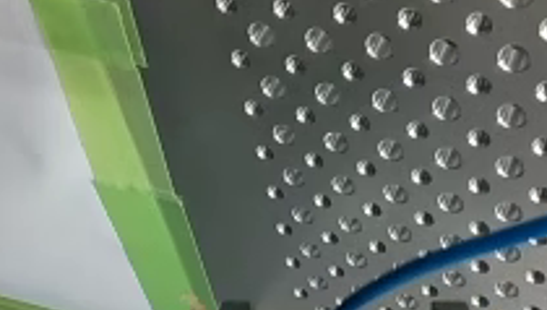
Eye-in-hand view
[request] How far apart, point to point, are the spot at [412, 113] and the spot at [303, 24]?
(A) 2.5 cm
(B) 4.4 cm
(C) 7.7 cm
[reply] B
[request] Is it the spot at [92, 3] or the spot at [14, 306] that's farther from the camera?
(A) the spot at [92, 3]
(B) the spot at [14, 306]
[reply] B
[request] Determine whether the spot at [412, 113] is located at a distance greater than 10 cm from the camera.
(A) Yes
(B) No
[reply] A
